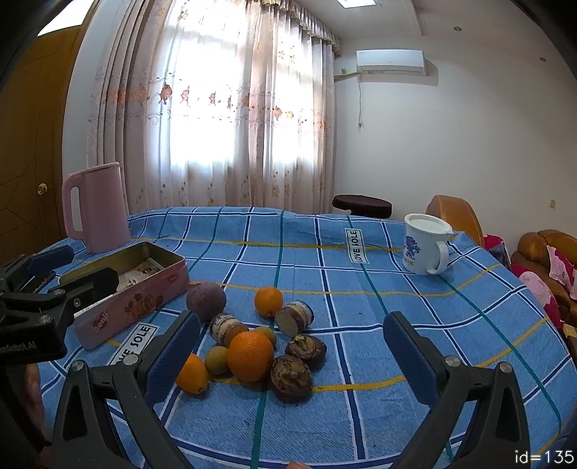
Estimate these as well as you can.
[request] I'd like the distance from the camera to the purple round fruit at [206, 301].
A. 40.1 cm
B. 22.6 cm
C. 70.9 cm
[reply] B
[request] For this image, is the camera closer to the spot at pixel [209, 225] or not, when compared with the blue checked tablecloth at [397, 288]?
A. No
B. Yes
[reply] A
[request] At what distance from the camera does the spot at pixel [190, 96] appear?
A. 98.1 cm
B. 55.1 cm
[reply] A
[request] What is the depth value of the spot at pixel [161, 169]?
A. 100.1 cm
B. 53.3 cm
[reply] A
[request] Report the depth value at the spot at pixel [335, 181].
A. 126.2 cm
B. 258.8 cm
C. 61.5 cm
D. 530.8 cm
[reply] B
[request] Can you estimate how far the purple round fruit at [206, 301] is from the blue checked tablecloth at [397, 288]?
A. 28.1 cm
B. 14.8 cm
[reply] A
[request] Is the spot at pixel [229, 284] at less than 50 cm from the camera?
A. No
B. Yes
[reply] B
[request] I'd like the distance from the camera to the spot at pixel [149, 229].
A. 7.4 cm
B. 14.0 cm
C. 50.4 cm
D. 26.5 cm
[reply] C
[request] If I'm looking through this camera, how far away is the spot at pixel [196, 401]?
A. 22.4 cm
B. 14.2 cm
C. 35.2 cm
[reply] B
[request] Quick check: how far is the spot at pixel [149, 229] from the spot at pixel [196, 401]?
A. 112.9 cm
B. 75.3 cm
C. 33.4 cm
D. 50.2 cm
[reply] D
